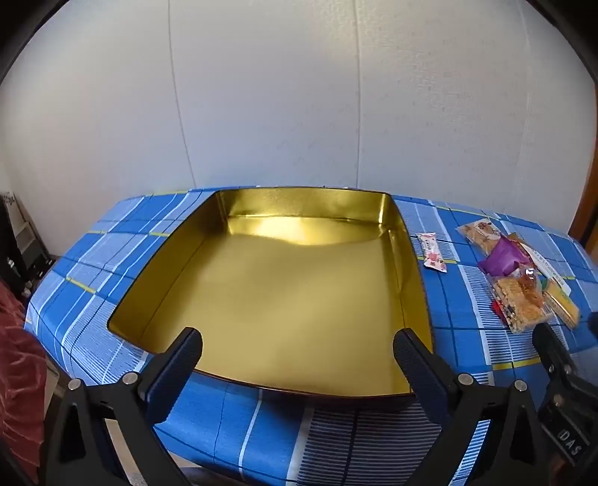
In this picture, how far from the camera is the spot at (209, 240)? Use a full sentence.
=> Along the camera's viewing axis, the spot at (209, 240) is 33.0 cm out.
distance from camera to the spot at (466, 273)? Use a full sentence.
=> As far as I can tell, the spot at (466, 273) is 24.2 cm from the camera.
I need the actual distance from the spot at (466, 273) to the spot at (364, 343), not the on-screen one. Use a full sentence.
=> As the crow flies, the spot at (466, 273) to the spot at (364, 343) is 17.8 cm.
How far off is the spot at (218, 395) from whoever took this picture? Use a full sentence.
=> Along the camera's viewing axis, the spot at (218, 395) is 15.9 cm out.
